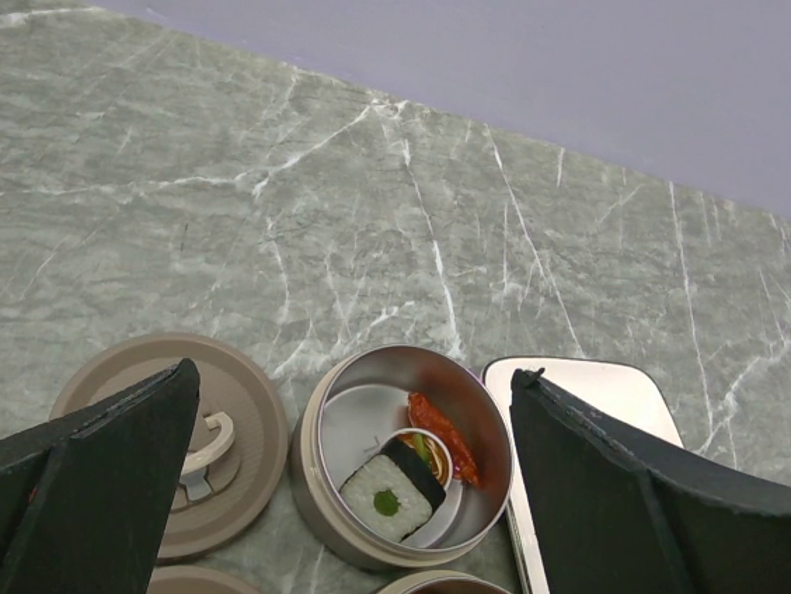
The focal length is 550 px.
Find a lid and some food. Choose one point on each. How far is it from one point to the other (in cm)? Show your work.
Lid: pixel (233, 465), depth ~ 27.7 cm
Food: pixel (393, 493), depth ~ 27.2 cm
Offset across the image ~ 8.2 cm
Depth offset = 27.7 - 27.2 = 0.5 cm
Distance = sqrt(offset across the image**2 + depth offset**2) = sqrt(8.2**2 + 0.5**2) = 8.2 cm
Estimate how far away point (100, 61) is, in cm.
40.4
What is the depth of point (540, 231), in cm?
48.7
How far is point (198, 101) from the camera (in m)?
0.42
